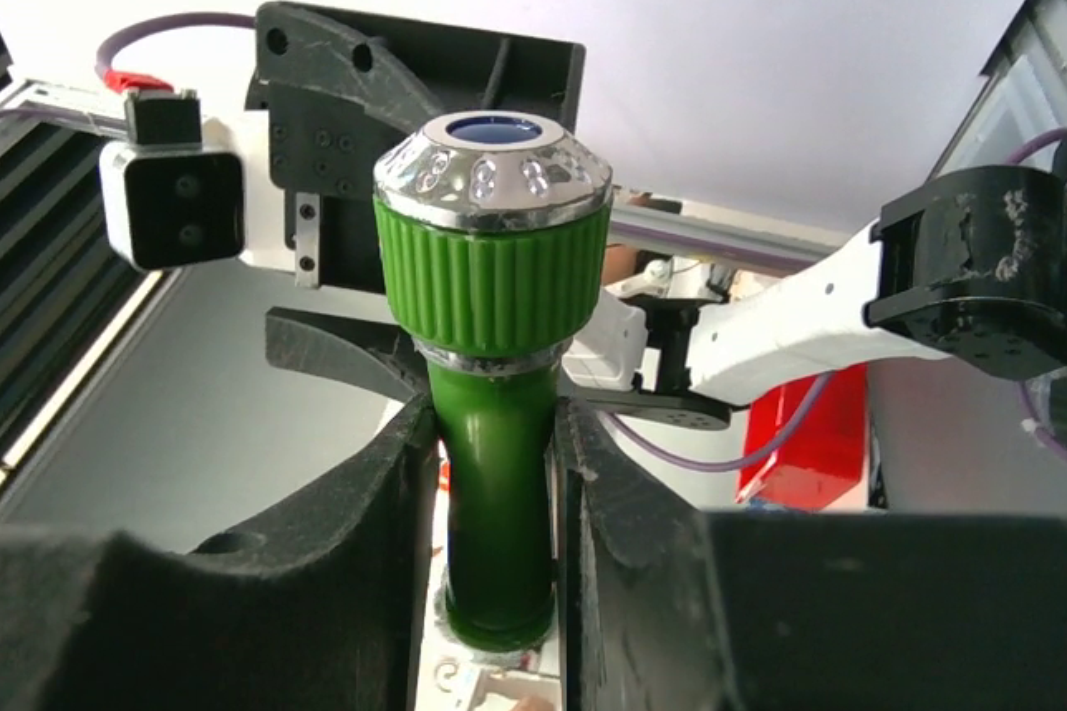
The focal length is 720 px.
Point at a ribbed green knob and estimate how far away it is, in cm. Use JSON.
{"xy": [491, 209], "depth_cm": 10.2}
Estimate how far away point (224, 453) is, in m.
2.661
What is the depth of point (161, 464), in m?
2.618
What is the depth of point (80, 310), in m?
2.805
